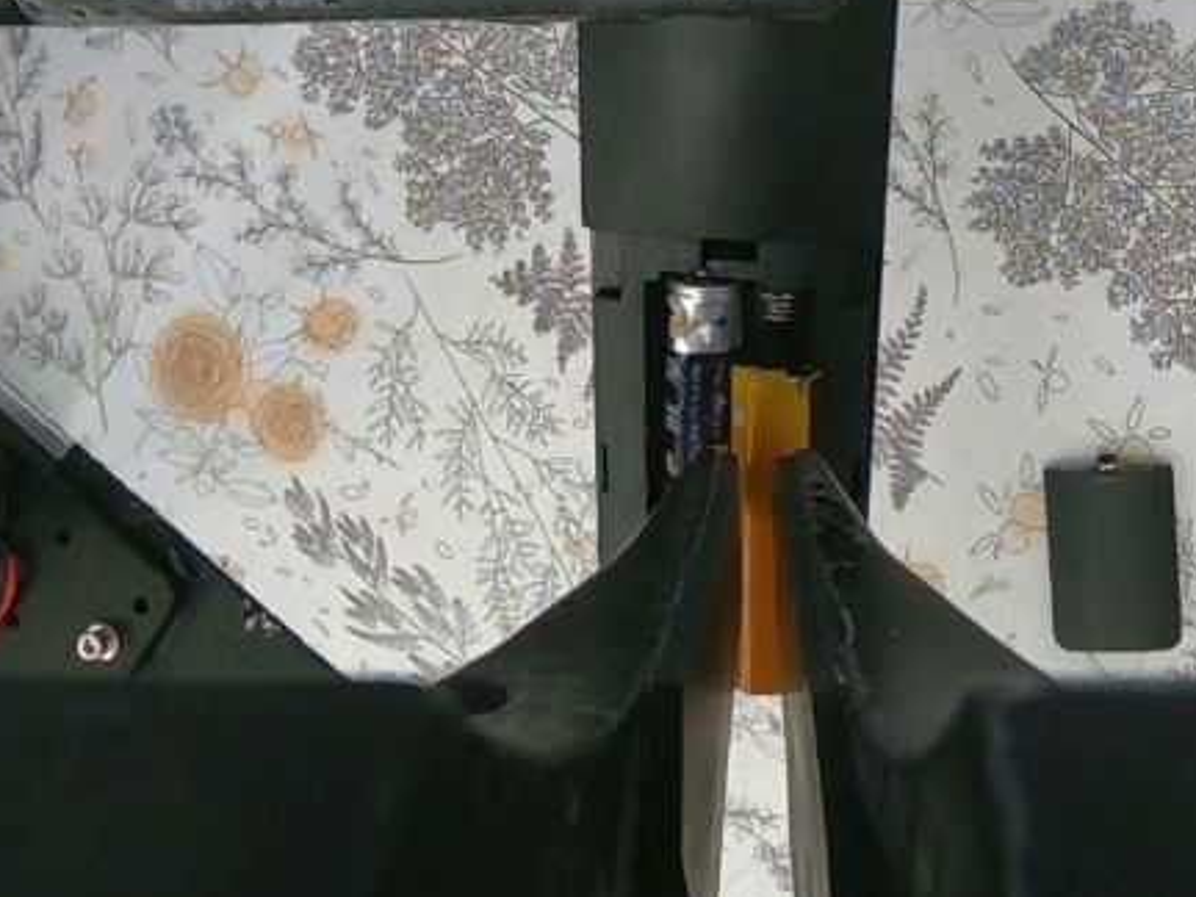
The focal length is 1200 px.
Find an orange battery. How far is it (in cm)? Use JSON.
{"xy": [771, 391], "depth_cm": 15.0}
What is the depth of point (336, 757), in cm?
3.3
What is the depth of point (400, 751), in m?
0.038
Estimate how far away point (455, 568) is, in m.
0.414
